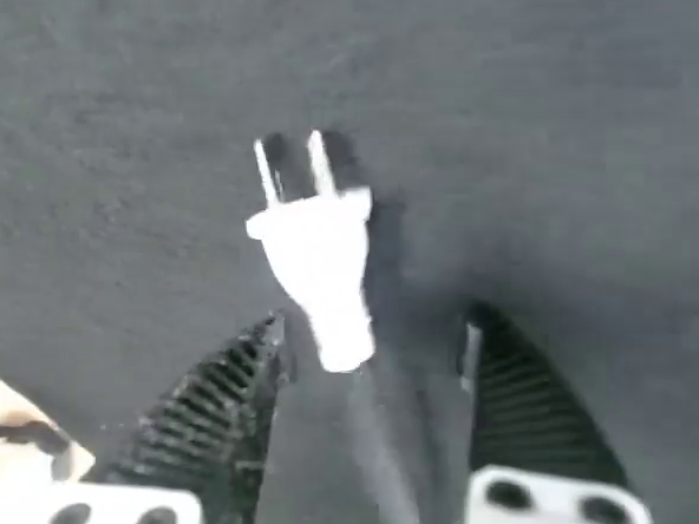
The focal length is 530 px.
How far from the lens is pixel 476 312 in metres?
0.123

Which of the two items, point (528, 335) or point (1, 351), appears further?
point (1, 351)

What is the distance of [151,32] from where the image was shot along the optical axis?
103 mm

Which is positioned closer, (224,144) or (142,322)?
(224,144)

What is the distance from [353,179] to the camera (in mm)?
113

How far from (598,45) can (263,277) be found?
8.5 cm

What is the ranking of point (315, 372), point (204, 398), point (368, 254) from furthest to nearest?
1. point (315, 372)
2. point (368, 254)
3. point (204, 398)

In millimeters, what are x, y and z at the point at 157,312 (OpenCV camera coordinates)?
(-52, 14, 144)

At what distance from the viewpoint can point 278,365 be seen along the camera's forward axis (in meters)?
0.121

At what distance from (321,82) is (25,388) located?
145 millimetres

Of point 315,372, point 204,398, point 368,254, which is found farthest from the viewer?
point 315,372

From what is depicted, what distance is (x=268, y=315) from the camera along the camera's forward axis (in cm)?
13.8

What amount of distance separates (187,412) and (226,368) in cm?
1.4

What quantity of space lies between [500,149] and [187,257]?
0.078 m

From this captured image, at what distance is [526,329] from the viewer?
12.6 centimetres

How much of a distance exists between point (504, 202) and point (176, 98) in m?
0.071

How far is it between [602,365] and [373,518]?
92mm

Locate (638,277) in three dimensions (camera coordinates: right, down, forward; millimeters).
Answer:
(60, 3, 114)

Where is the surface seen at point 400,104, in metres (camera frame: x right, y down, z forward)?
(0.010, -0.030, 0.103)

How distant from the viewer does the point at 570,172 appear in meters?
0.104

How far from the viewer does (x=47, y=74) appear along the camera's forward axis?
0.369 ft

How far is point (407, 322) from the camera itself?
0.131 metres

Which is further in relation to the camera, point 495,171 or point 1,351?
point 1,351
